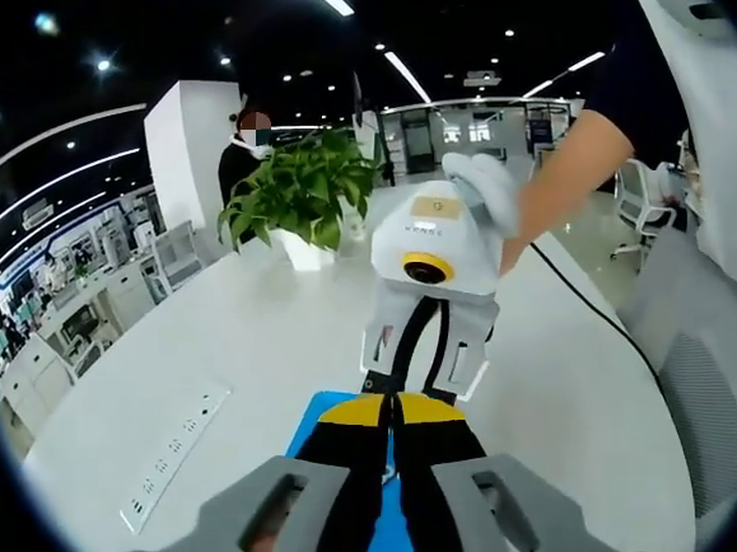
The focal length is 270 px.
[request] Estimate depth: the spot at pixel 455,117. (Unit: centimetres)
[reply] 477 cm
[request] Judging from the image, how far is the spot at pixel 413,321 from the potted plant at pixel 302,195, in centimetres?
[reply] 44 cm
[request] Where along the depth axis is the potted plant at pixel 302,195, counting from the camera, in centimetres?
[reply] 53 cm
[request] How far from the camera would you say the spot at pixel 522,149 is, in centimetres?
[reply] 471 cm
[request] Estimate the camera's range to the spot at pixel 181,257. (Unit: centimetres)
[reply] 199 cm
